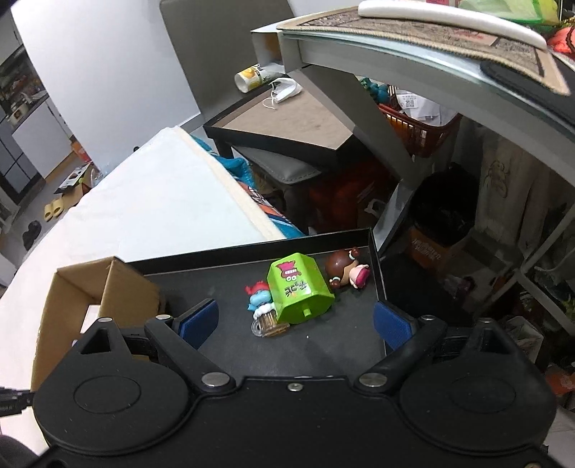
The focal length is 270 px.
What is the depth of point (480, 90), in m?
0.081
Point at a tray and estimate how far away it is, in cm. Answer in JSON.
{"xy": [340, 342], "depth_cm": 23.4}
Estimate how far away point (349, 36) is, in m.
0.120
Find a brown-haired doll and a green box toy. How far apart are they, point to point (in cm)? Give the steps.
Brown-haired doll: pixel (342, 267), depth ≈ 24.6 cm
Green box toy: pixel (302, 296), depth ≈ 21.7 cm
Offset across the image ≈ 4.3 cm
Depth offset = 24.6 - 21.7 = 2.9 cm
Distance = sqrt(offset across the image^2 + depth offset^2) = sqrt(4.3^2 + 2.9^2) = 5.2 cm
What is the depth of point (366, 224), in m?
0.640
